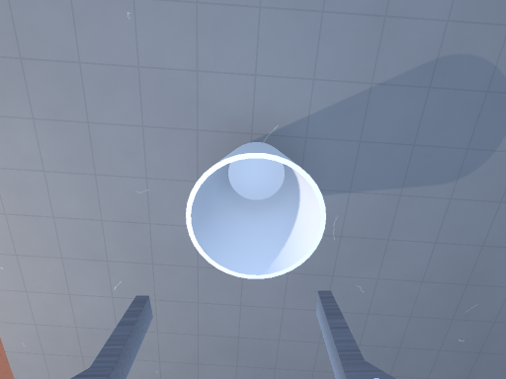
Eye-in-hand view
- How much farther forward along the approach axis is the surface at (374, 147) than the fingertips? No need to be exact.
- approx. 15 cm
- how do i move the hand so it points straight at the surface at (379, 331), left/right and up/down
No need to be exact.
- right 16 cm, then down 18 cm
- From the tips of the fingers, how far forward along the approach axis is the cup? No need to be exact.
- approx. 12 cm
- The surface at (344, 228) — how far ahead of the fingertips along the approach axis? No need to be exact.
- approx. 15 cm
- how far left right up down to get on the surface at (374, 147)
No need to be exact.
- right 12 cm, then up 4 cm
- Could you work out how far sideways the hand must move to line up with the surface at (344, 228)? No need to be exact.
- right 10 cm
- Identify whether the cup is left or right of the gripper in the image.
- right
